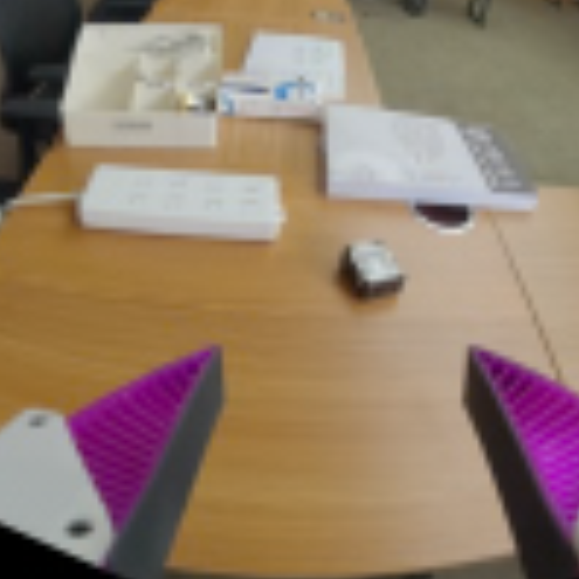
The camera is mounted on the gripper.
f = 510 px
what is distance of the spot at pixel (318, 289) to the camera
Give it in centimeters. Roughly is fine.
51 centimeters

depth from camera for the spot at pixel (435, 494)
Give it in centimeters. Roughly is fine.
37 centimeters

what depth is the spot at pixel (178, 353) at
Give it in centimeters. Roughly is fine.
44 centimeters

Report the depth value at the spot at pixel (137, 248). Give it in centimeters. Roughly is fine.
52 centimeters

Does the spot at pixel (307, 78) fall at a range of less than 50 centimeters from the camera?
No

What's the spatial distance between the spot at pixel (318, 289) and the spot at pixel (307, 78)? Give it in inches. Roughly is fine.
16 inches

